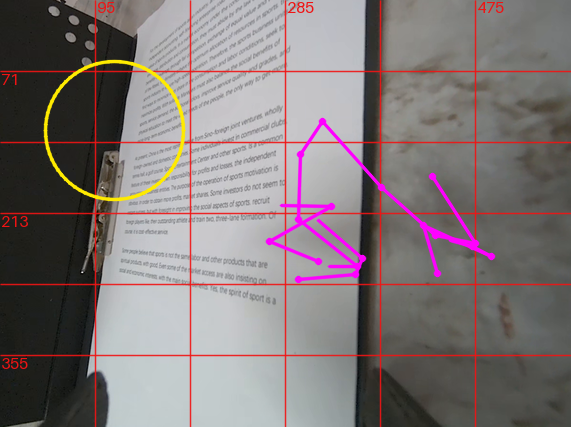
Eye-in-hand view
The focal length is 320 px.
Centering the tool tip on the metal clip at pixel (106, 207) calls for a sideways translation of 10.4 cm left.
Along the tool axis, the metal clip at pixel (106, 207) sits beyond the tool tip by 17.0 cm.
